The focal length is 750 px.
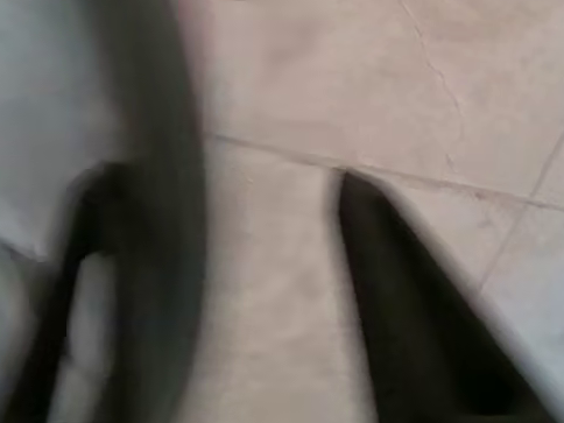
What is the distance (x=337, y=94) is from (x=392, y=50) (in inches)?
1.42

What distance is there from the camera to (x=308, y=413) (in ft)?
1.737

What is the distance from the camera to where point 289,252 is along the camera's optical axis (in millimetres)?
458

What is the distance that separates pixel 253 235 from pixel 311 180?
4.8 centimetres

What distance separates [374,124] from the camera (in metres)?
0.428

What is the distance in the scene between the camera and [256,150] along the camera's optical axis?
0.419 m

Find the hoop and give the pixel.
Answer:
(143, 76)

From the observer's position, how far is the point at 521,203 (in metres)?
0.479

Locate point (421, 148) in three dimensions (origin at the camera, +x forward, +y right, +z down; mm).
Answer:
(443, 76, -36)

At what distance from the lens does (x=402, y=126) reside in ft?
1.421

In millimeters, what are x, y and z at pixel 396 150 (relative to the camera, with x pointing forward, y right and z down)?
(441, 63, -34)

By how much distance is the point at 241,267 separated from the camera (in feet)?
1.500

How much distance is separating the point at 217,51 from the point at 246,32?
1.8 centimetres

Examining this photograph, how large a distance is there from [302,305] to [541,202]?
158mm

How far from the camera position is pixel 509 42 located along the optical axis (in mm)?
423
